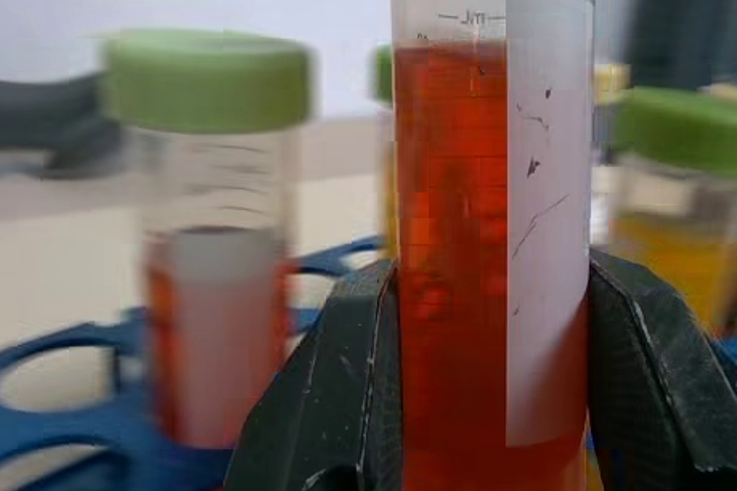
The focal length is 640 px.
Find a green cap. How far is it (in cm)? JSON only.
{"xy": [174, 81], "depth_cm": 9.8}
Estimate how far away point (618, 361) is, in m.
0.072
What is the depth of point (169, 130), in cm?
10.2
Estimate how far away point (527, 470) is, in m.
0.082
